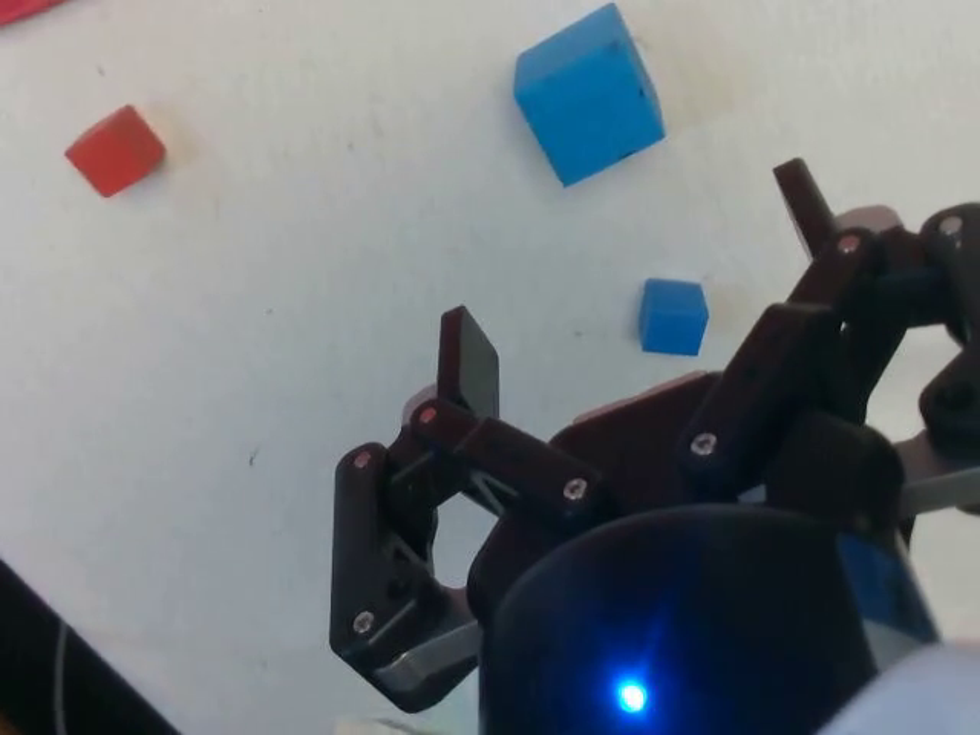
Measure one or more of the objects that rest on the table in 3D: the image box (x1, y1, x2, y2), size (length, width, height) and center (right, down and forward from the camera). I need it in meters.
1. small blue cube: [514, 5, 665, 185]; [0.052, 0.052, 0.049]; [0.045, -0.124, 0.417] m
2. red object: [66, 106, 165, 198]; [0.031, 0.029, 0.031]; [-0.178, -0.107, 0.457] m
3. small blue cube: [639, 279, 709, 355]; [0.033, 0.028, 0.032]; [0.095, -0.029, 0.494] m

